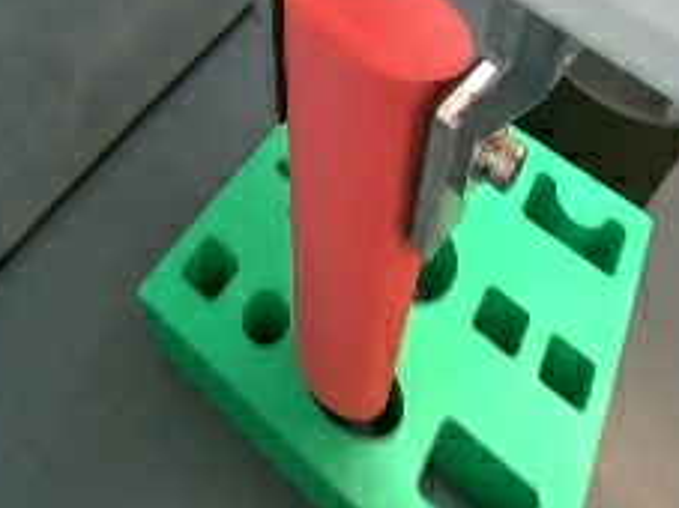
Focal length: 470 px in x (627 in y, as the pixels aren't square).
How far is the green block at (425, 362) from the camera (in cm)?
26.5
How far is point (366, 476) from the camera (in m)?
0.218
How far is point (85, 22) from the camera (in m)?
0.341
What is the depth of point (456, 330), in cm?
25.5
